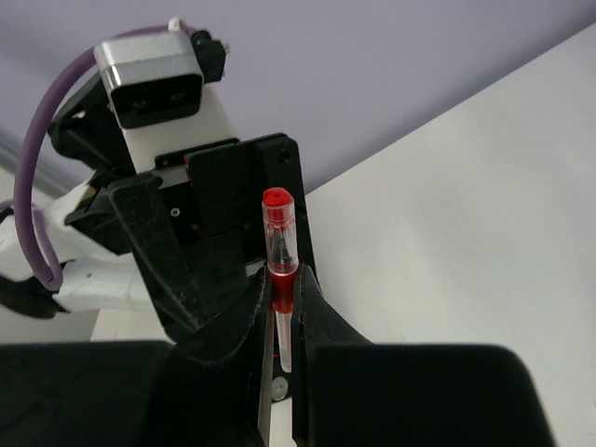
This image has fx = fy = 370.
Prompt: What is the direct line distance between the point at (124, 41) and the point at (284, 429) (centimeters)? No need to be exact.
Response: Approx. 17 cm

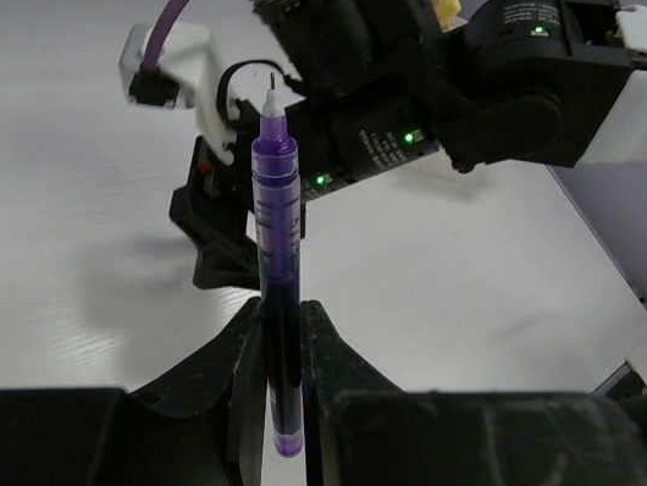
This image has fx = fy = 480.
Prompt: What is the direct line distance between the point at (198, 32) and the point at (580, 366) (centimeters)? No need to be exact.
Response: Approx. 58 cm

